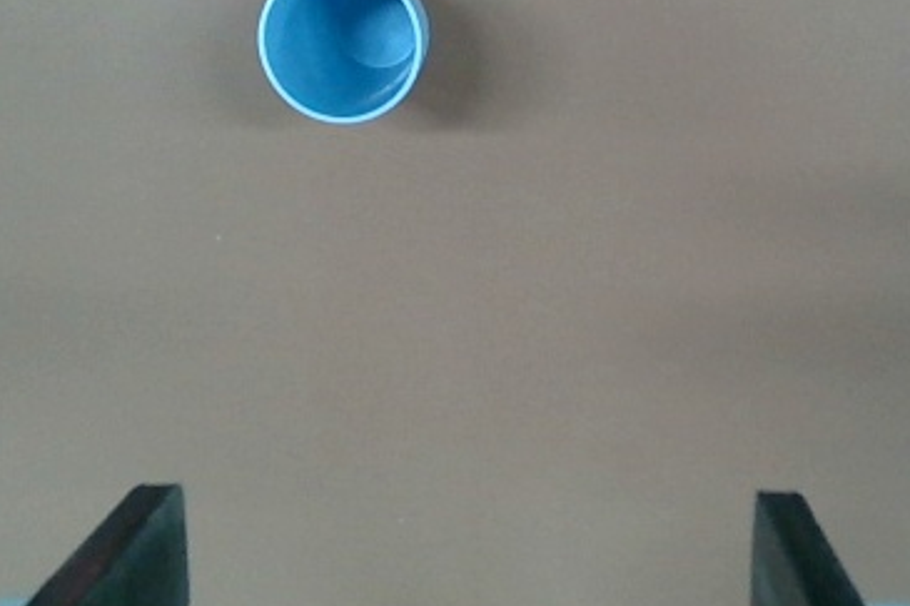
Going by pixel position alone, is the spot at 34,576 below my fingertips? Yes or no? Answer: Yes.
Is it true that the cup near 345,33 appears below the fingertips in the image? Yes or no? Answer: No.
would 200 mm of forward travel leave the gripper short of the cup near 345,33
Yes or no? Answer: Yes.
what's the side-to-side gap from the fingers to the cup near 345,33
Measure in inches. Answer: 4.0 left
